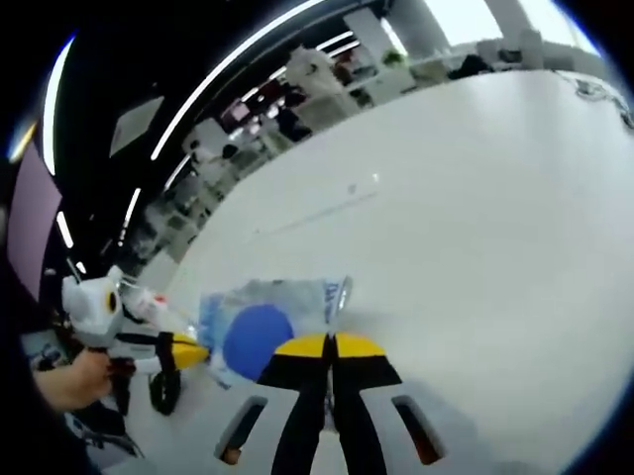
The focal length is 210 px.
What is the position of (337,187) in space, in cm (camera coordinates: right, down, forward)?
(1.6, -8.9, 33.8)

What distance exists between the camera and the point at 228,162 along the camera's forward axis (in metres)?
2.714

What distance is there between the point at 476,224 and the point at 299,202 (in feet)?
0.967

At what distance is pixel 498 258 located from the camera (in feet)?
0.399

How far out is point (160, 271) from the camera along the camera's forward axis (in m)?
1.565

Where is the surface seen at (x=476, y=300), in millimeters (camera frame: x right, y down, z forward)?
(104, 41, 115)

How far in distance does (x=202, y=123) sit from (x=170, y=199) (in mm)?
2034

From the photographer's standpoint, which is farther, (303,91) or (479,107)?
(303,91)

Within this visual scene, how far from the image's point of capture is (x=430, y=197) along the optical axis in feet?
0.680

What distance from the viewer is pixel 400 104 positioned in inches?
20.83

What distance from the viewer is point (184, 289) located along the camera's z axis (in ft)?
1.432

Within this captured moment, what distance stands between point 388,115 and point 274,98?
281.8 cm

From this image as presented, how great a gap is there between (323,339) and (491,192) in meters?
0.206

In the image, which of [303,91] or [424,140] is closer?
[424,140]

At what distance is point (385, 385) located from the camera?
0.059 meters

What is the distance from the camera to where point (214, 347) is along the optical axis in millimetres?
206

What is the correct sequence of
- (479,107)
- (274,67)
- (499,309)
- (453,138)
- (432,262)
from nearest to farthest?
(499,309)
(432,262)
(453,138)
(479,107)
(274,67)

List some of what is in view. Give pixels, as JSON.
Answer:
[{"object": "packet", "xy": [256, 332]}]
